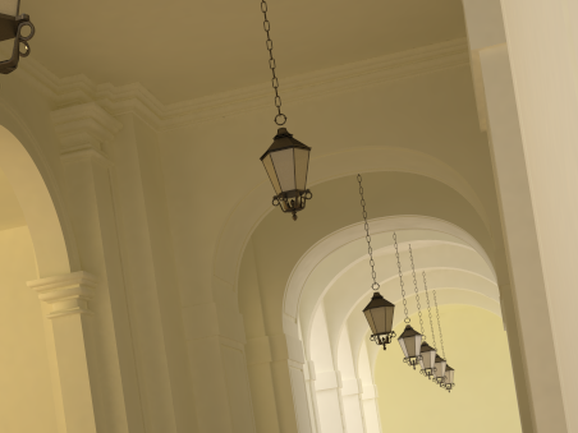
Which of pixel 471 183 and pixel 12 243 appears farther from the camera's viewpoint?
pixel 12 243

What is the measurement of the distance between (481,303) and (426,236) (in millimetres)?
11522

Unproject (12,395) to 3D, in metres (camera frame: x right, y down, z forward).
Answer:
(-4.93, 3.14, 19.55)

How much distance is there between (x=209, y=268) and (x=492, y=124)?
932 cm

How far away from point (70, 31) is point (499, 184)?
7664 millimetres

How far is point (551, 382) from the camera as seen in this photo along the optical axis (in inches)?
206

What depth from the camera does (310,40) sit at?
1353 cm

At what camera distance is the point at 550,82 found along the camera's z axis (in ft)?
4.49

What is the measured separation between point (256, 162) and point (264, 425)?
5.59m

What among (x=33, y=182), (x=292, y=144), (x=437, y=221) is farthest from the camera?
(x=437, y=221)

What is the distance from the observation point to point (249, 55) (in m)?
13.7

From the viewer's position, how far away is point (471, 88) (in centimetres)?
1432

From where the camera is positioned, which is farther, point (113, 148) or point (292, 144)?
point (113, 148)

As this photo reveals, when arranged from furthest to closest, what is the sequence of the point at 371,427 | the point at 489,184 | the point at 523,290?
the point at 371,427 → the point at 489,184 → the point at 523,290

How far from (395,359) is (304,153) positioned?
3037 cm

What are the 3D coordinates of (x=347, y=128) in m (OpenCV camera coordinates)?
(0.72, -1.07, 14.54)

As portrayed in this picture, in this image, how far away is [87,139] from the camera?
1339 cm

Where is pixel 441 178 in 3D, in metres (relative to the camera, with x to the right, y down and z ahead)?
(2.02, -0.47, 15.32)

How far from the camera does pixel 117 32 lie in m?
12.4

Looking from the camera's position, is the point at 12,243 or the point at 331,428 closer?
the point at 12,243

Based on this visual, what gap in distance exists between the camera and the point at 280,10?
41.3 ft

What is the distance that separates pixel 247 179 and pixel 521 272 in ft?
31.1

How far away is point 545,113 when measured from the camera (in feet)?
5.03
